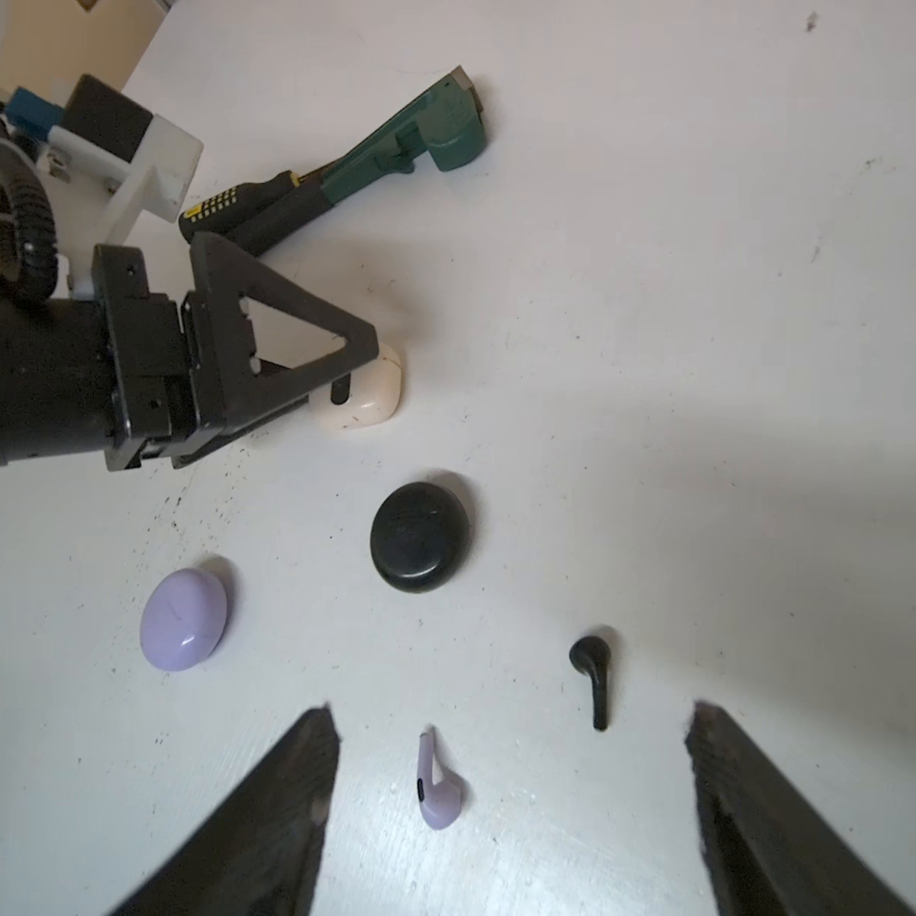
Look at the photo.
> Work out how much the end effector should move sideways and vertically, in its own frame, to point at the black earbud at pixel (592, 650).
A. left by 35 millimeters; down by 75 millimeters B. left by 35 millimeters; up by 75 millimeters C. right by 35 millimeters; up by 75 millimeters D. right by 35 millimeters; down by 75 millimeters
D
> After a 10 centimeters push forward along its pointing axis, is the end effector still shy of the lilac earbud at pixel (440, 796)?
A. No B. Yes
A
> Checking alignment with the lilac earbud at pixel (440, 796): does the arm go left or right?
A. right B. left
B
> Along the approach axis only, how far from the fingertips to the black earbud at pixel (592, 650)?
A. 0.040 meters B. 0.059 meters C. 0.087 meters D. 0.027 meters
C
